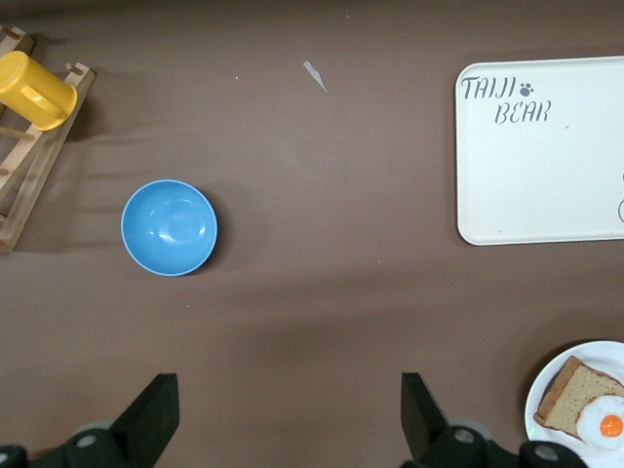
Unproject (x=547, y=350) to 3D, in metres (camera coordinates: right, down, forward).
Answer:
(0.361, 0.174, 0.582)

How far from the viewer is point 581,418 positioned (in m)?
0.554

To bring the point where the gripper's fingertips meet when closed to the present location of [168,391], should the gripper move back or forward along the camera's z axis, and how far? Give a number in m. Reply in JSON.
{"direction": "back", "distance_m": 0.024}

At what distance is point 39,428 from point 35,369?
0.322 ft

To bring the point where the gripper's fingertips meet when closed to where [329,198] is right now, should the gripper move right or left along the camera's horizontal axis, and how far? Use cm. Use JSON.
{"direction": "right", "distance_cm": 3.1}

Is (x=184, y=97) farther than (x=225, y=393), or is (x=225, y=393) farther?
(x=225, y=393)

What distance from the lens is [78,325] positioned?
0.586 metres

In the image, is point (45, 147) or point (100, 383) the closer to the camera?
point (45, 147)

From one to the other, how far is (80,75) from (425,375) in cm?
67.6

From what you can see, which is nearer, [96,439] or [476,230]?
[96,439]

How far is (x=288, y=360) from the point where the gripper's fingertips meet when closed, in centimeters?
44.2

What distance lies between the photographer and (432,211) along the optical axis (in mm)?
565

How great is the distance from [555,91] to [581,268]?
26.8cm

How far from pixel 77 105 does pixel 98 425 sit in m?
0.497

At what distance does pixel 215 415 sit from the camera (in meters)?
0.595

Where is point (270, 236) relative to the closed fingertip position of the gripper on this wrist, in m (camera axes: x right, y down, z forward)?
(-0.057, -0.065, 0.407)

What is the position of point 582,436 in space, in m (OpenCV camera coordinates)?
(0.401, 0.297, 0.563)

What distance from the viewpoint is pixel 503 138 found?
0.554 metres

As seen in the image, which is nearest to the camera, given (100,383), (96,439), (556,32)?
(96,439)

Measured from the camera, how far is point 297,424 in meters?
0.595

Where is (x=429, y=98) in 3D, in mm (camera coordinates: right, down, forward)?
(167, -205, 552)

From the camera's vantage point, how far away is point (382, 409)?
1.942 feet

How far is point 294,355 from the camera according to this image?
586 mm

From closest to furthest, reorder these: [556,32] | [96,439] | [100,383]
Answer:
1. [96,439]
2. [556,32]
3. [100,383]

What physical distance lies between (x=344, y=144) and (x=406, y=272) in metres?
0.213

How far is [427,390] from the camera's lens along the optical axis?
5.23 inches

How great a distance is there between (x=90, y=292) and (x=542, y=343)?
0.706m
